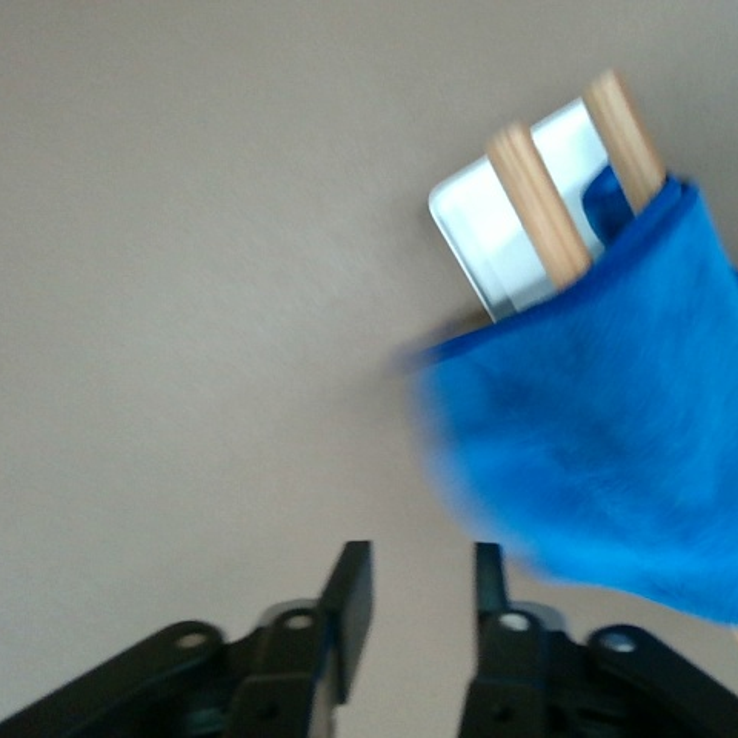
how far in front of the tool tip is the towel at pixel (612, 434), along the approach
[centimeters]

4

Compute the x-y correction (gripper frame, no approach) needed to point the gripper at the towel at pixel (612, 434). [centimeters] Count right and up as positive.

[+6, +4]

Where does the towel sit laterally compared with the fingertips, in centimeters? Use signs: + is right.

+6

